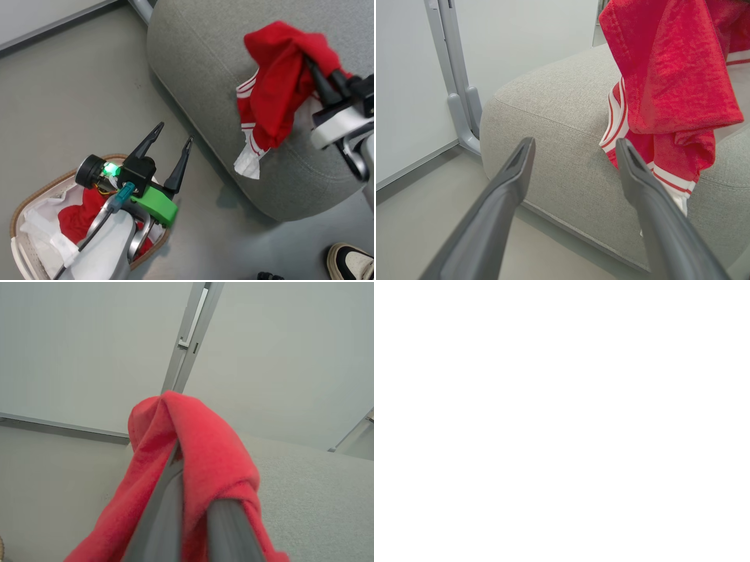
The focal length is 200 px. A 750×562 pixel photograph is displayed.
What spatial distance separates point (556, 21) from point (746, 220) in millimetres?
967

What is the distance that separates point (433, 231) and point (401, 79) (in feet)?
1.251

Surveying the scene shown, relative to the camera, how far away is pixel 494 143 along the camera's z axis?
42.3 centimetres

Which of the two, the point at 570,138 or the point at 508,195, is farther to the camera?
the point at 570,138

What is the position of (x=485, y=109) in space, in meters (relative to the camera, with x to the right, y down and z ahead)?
(-0.166, -0.067, 0.436)

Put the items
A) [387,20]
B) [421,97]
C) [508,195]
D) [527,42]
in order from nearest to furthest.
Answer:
[508,195] → [387,20] → [421,97] → [527,42]

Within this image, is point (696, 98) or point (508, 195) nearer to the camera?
point (508, 195)

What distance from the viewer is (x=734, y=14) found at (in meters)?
0.147

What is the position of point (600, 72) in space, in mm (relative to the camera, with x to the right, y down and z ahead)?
(90, -163, 476)

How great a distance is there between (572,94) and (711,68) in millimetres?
260

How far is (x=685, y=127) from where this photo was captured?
6.77 inches

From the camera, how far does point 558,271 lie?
1.498 ft

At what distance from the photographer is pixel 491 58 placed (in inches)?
27.10

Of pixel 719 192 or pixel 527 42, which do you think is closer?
pixel 719 192

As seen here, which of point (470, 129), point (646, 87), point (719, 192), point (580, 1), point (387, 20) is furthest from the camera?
point (580, 1)

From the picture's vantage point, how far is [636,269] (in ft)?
1.389

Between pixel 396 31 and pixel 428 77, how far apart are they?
12.7 centimetres

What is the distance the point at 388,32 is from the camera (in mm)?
423

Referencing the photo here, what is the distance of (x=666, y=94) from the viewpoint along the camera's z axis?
0.587 ft

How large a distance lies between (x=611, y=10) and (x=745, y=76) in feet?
0.442

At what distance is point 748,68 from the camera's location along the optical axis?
0.538ft

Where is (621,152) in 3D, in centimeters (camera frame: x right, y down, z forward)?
(2.8, 0.6, 9.4)

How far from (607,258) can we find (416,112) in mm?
616
